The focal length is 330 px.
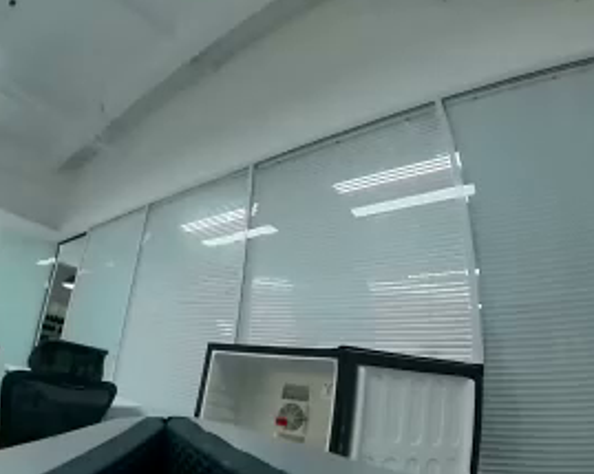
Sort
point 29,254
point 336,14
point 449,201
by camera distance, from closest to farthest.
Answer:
point 449,201 < point 336,14 < point 29,254

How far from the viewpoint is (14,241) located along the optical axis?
9.787 feet

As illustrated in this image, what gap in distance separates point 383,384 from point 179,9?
2600mm

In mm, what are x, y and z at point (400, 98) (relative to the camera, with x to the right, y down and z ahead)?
(548, -688, 1712)

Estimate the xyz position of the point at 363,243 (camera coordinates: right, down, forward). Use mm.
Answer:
(298, 29, 1576)

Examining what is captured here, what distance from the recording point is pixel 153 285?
2194 mm

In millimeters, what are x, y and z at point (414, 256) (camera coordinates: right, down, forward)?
(486, 79, 1448)

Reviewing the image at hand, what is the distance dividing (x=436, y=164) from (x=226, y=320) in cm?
128.6

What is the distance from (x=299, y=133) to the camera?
198.9cm

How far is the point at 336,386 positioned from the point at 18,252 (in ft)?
13.340

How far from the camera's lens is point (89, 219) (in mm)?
3104

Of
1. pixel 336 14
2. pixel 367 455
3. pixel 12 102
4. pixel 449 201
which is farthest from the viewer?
pixel 12 102

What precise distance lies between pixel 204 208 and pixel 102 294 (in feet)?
4.160

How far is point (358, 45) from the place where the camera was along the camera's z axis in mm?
1963

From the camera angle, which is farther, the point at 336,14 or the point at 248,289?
the point at 336,14

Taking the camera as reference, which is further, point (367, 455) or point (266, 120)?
point (266, 120)

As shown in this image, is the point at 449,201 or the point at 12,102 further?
the point at 12,102

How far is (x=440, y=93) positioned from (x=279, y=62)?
3.923ft

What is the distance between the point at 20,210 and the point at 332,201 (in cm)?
373.3

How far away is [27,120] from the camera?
8.949 ft

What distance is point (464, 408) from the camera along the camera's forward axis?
0.802 m

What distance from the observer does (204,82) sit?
2.766 metres

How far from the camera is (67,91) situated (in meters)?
2.535
